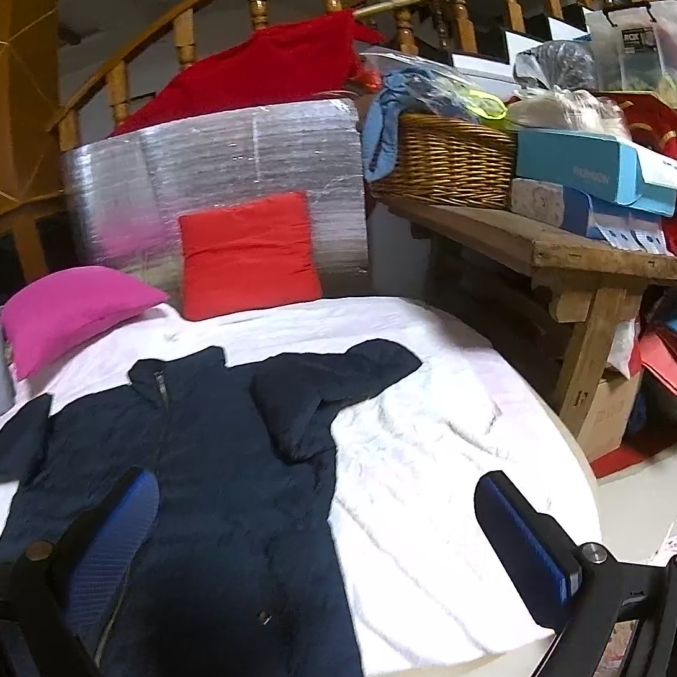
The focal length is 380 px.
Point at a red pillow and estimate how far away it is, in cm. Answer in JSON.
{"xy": [246, 255], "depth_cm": 107.7}
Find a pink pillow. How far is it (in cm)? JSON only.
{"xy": [63, 309], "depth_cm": 72.1}
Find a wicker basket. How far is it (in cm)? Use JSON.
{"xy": [449, 160], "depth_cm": 72.3}
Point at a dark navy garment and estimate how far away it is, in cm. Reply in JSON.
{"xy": [232, 628], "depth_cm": 27.4}
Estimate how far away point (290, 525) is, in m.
0.377
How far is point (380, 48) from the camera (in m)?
0.645
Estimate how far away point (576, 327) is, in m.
0.598
